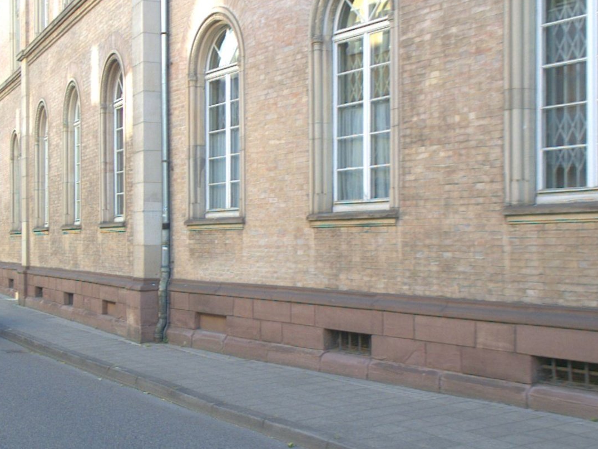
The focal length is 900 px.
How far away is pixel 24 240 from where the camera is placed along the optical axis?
22.0 meters

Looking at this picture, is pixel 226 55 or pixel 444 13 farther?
pixel 226 55

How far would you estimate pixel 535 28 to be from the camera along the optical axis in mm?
8584

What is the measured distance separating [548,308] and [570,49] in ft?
7.74

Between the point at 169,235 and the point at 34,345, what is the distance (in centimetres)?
311

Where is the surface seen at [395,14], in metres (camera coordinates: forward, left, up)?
(9.89, -1.04, 2.17)

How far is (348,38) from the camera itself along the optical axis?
10852 millimetres

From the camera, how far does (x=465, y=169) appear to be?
9083mm

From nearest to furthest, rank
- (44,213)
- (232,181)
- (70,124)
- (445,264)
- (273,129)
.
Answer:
(445,264)
(273,129)
(232,181)
(70,124)
(44,213)

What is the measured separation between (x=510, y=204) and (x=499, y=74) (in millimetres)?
1199

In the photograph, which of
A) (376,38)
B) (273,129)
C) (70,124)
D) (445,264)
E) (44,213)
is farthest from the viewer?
(44,213)

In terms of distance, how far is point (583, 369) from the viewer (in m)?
8.17

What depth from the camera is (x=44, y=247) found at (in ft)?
67.1

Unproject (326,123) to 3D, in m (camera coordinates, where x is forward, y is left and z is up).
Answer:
(10.97, -0.32, 1.16)

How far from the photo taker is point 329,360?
10556 mm

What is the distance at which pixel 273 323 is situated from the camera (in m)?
11.5

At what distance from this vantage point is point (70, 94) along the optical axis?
18.4m

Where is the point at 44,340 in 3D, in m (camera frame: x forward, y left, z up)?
(14.42, 4.15, -1.80)

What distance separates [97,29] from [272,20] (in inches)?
232

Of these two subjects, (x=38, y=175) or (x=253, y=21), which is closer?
(x=253, y=21)

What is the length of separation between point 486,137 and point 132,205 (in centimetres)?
730

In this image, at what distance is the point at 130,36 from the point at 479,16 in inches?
290
